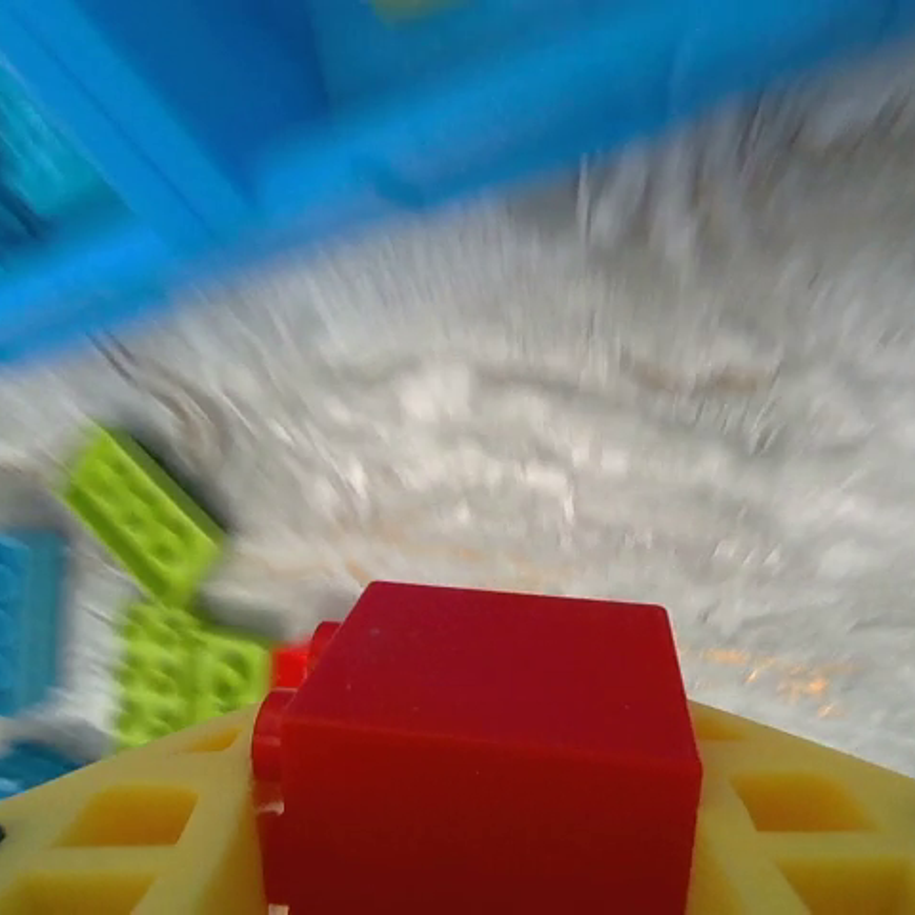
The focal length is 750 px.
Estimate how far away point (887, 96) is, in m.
0.181
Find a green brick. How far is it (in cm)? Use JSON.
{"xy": [149, 523], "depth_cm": 24.9}
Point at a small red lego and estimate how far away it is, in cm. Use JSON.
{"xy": [483, 752], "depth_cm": 6.3}
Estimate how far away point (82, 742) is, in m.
0.274
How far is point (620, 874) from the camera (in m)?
0.065
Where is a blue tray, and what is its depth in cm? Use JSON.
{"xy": [56, 161], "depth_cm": 24.6}
